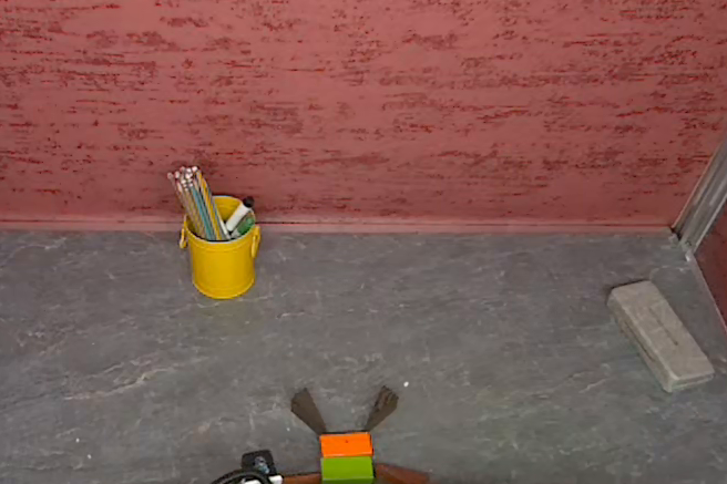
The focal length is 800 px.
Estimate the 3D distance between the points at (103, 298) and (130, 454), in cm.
26.3
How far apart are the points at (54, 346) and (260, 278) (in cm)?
30.6
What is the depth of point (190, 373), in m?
1.07
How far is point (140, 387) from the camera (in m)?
1.05
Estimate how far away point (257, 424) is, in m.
1.02
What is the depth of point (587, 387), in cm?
105.7
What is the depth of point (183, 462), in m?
0.99
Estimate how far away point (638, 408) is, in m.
1.04
